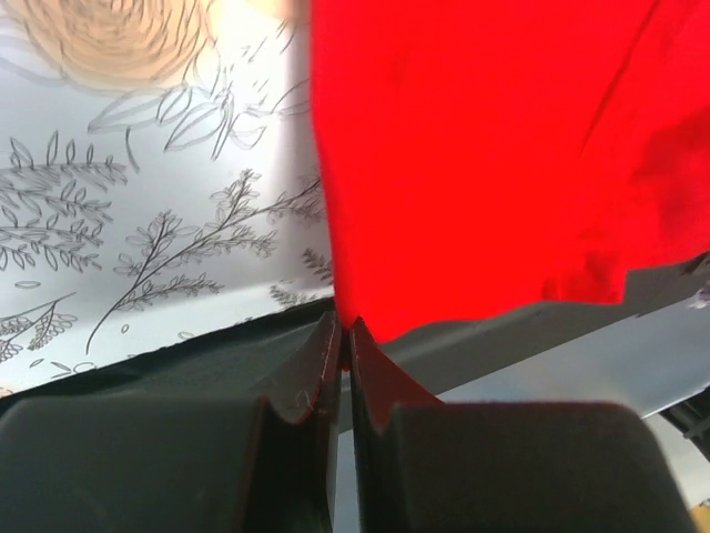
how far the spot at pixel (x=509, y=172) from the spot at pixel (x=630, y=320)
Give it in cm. roughly 27 centimeters
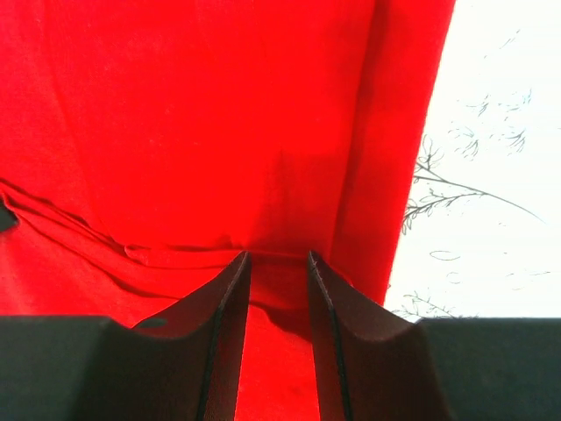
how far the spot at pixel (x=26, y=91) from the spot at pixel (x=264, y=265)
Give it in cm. roughly 14 centimeters
